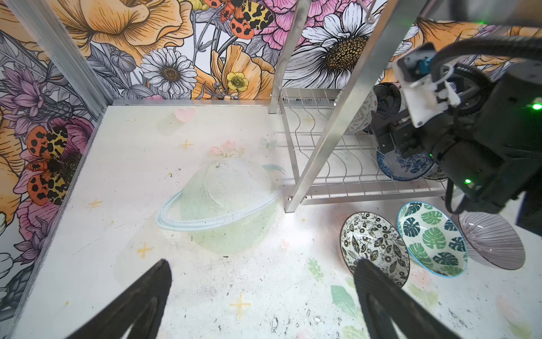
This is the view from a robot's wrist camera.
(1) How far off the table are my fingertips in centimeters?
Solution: The tips are 26.8cm up.
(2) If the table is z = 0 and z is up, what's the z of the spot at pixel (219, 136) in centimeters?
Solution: It's 0.0cm up.
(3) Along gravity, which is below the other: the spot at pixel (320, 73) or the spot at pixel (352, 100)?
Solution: The spot at pixel (320, 73) is lower.
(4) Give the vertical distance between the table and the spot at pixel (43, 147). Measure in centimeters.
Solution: It's 4.1cm up.
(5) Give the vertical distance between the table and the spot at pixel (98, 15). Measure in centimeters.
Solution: Its height is 17.2cm.
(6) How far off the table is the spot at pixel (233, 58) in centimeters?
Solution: It's 10.2cm up.
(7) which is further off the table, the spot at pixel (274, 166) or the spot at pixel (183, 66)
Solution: It's the spot at pixel (183, 66).
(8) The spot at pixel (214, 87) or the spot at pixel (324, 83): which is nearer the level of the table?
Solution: It's the spot at pixel (214, 87).
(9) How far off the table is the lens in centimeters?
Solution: The camera is at 37.4cm.
